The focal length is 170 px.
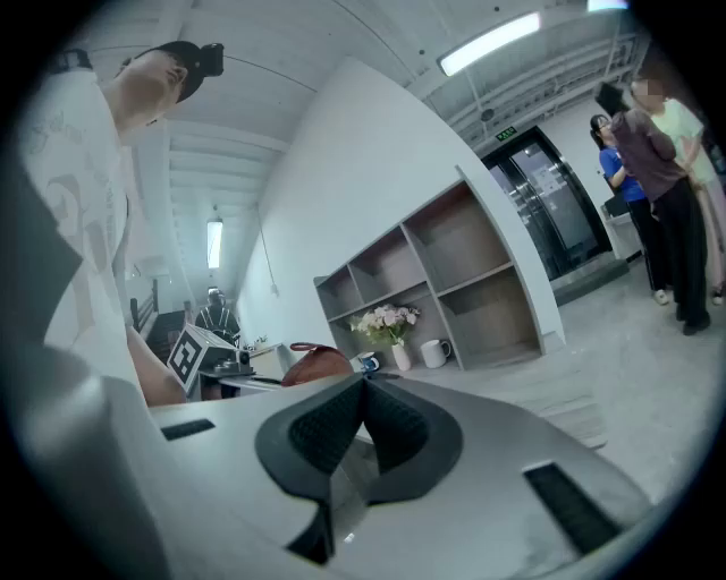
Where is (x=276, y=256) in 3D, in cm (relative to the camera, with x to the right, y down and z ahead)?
(-93.7, -31.1, 169.8)

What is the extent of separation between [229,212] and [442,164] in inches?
102.86

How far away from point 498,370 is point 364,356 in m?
0.622

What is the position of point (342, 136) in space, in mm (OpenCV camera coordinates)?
(-140, -960, 886)

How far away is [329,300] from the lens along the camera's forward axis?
1.001 meters

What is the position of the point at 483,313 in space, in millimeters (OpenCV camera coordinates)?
(437, 101, 543)

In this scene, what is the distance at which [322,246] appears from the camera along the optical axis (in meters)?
1.134

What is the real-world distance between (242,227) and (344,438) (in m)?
3.035

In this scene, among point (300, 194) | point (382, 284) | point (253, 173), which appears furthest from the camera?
point (253, 173)

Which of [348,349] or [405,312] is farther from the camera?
[348,349]

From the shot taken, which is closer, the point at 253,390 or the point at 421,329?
the point at 253,390

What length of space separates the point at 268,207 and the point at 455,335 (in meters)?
2.189

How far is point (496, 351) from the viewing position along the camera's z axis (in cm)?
50.0

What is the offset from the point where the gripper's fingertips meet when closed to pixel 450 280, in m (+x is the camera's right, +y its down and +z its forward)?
(0.338, -0.073, 0.501)

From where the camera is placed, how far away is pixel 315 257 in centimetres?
120.1

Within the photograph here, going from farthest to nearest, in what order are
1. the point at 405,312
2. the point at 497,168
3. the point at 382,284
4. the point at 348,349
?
the point at 497,168, the point at 348,349, the point at 382,284, the point at 405,312

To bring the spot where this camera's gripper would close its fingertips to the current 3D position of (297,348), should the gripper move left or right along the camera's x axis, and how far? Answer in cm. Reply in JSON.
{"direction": "left", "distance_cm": 7.8}

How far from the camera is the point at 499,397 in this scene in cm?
29.6

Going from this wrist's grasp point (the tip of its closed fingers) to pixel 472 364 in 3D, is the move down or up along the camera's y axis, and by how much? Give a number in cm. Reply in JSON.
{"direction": "down", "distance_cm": 22.4}

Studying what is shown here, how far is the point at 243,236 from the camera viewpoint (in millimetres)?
2434

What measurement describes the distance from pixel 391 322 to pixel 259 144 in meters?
1.897

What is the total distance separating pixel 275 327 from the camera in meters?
2.015

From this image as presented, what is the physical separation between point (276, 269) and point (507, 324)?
1953 mm

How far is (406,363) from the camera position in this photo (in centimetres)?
71.1

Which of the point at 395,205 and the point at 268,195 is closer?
the point at 395,205

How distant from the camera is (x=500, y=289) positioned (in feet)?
1.630

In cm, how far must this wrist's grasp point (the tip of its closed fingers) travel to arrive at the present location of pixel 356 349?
93.8
